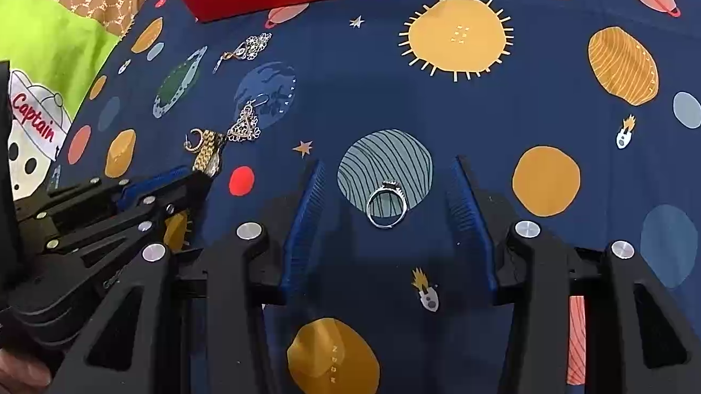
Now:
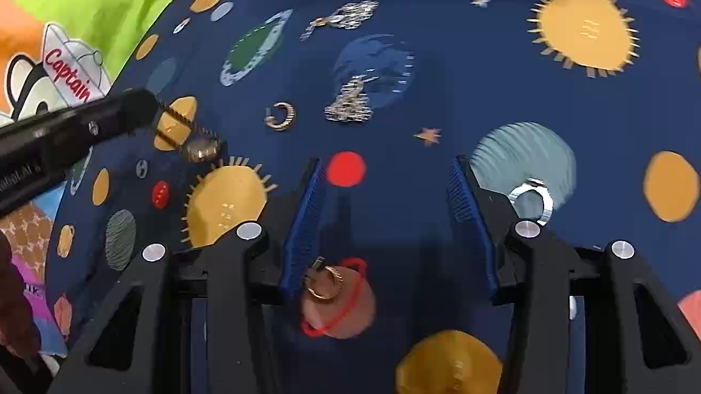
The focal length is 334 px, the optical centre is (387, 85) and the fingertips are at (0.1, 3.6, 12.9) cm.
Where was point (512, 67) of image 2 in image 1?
[380, 80]
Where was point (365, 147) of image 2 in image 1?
[255, 161]
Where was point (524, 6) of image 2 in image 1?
[398, 21]
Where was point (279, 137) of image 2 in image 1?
[193, 159]
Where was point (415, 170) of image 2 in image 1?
[292, 179]
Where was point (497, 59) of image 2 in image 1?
[367, 74]
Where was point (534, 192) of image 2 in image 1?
[391, 193]
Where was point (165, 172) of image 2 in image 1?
[114, 196]
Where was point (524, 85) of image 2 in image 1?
[388, 95]
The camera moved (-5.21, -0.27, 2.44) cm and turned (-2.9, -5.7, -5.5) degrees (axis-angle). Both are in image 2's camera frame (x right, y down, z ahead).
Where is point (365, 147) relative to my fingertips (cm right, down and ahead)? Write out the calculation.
Same point in image 1: (255, 161)
Lens distortion: too large to triangulate
Depth by eye ≈ 16.8 cm
Right of the camera = (x − centre x) × depth ÷ focal length = (365 − 387) × 16.8 ÷ 334 = -1.1 cm
Down from the camera = (y − centre y) × depth ÷ focal length = (147 − 85) × 16.8 ÷ 334 = 3.1 cm
Offset = (right, down, depth) − fingertips = (-1.1, 3.1, 16.8) − (0.1, 3.6, 12.9) = (-1.2, -0.5, 3.9) cm
If I closed now, would that point be between the fingertips? no
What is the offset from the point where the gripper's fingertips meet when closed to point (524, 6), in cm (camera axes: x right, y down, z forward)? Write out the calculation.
Same point in image 1: (398, 21)
Lens distortion: too large to triangulate
Depth by eye ≈ 19.1 cm
Right of the camera ≈ 8.5 cm
Down from the camera ≈ -4.9 cm
Offset = (right, down, depth) − fingertips = (8.5, -4.9, 19.1) − (0.1, 3.6, 12.9) = (8.4, -8.5, 6.2) cm
If I closed now, would that point be between the fingertips? no
